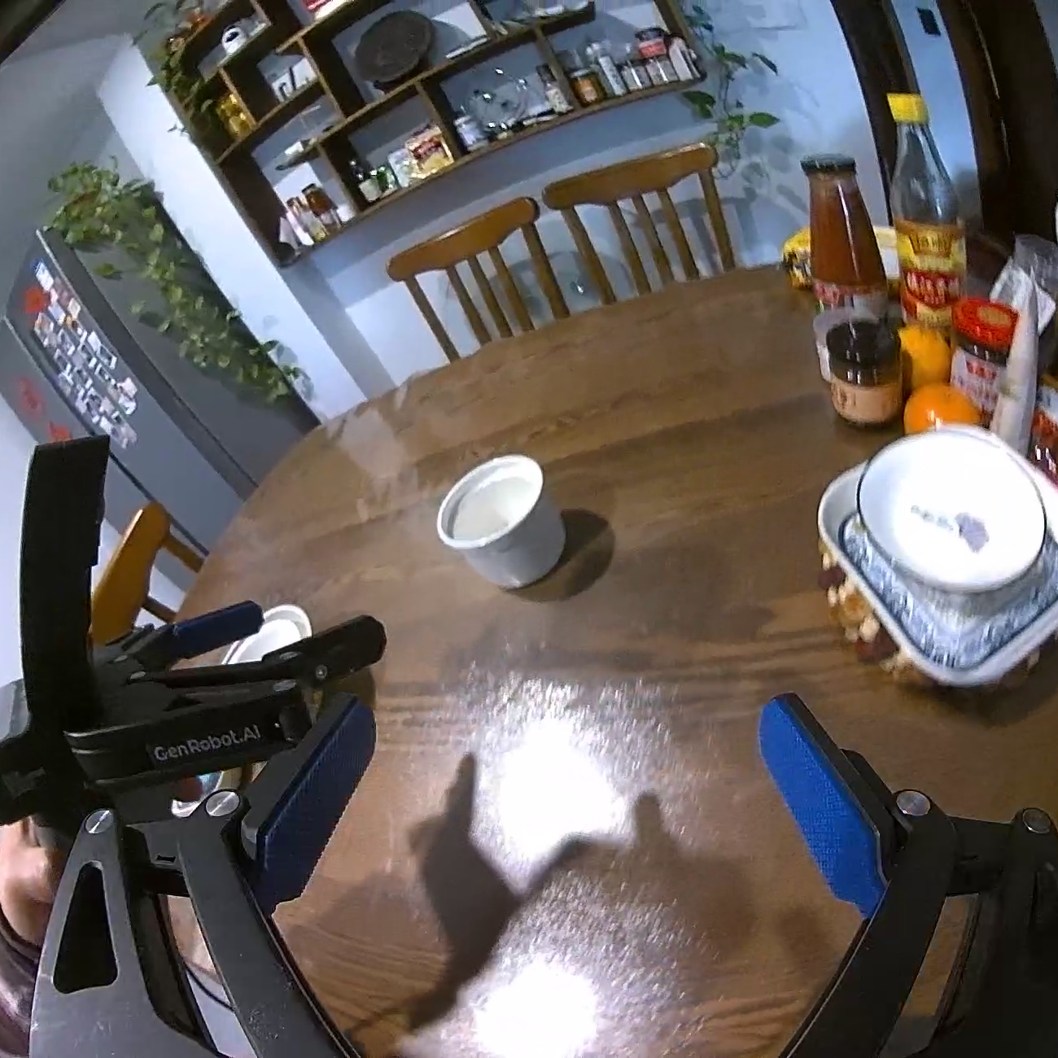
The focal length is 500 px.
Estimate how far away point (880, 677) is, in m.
0.223
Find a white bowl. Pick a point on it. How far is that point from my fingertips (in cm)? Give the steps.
Where the fingertips would meet: at (573, 695), depth ≈ 12.9 cm
White bowl: at (502, 540), depth ≈ 31.7 cm
Ahead = object depth - fingertip depth = 31.7 - 12.9 = 18.8 cm
Right of the fingertips ≈ -4.3 cm
Down from the fingertips ≈ -4.7 cm
Total distance = √(ahead² + right² + down²) = √(18.8² + (-4.3)² + (-4.7)²) = 19.8 cm
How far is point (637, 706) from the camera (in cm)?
27.3
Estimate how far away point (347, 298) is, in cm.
136.9
